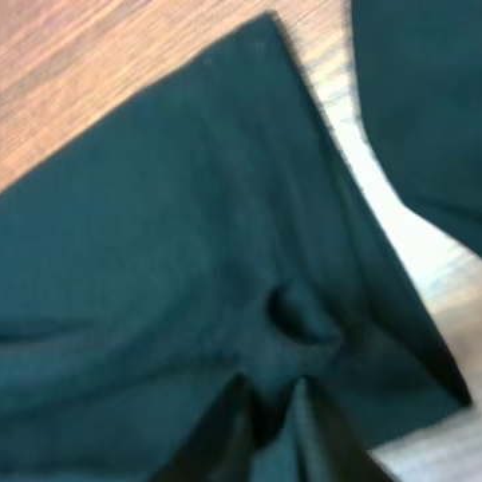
For this frame, decide whether the end effector is aligned with the dark cloth seen at (161, 326) to within 40 millimeters.
Options: Yes | No

No

how far forward along the approach axis is the dark cloth seen at (161, 326) relative to the finger tips
Options: 29 millimeters | 187 millimeters | 101 millimeters | 54 millimeters

101 millimeters

